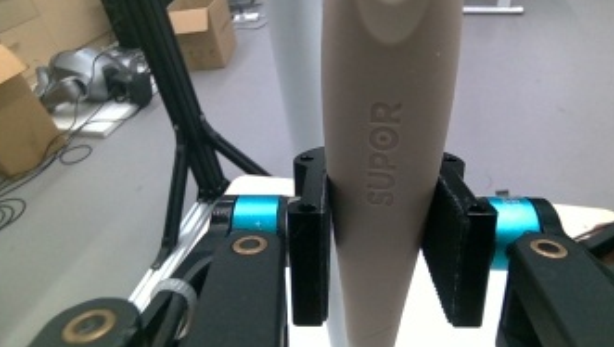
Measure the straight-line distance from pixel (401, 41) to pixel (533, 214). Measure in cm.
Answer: 4.6 cm
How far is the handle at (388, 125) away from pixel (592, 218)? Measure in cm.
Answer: 60.0 cm
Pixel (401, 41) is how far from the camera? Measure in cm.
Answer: 7.0 cm
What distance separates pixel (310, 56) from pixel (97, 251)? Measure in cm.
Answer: 155.1 cm
